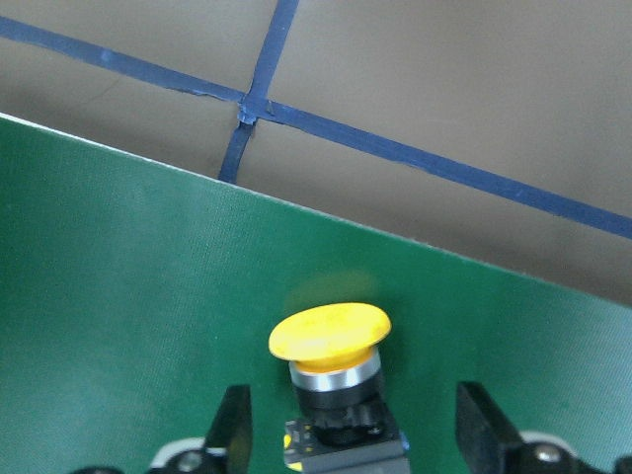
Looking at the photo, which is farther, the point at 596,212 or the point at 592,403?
the point at 596,212

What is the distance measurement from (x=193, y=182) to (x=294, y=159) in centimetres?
7.8

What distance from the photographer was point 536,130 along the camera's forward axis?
0.234 metres

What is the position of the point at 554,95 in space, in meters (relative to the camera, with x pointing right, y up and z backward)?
(0.120, 0.072, -0.234)

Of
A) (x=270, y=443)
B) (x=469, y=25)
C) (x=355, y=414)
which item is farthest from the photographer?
(x=469, y=25)

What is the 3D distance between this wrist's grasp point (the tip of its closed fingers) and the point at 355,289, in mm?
39

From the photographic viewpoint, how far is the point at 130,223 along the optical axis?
0.167 metres

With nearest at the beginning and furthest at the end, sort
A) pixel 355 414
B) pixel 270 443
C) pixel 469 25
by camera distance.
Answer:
1. pixel 270 443
2. pixel 355 414
3. pixel 469 25

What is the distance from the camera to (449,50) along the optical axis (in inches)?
9.17

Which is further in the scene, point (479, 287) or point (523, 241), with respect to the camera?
point (523, 241)

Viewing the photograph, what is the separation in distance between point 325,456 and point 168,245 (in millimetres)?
91

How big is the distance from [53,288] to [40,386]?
0.036 metres

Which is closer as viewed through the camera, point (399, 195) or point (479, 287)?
point (479, 287)

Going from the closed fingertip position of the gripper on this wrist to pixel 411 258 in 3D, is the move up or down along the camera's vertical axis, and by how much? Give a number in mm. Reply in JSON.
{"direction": "up", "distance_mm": 50}

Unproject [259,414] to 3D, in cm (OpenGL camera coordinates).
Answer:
(-1.7, -5.0, -13.0)

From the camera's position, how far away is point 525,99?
0.234 metres

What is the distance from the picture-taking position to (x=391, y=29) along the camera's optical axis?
233mm

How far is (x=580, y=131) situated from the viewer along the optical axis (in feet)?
0.768

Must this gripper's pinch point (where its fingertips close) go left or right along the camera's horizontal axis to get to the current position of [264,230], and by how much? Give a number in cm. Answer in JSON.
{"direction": "left", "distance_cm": 3.1}

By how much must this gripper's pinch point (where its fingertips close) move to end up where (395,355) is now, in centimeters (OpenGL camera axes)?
(1.7, 1.4, -0.9)

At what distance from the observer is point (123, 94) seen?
23.3 centimetres

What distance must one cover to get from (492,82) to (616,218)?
95 millimetres

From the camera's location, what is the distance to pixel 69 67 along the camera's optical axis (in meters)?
0.233

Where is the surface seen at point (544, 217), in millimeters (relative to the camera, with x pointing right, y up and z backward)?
(116, 10, -235)

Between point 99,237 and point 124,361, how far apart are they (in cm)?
4.6

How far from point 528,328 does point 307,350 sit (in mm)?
82

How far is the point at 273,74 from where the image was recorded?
233 millimetres
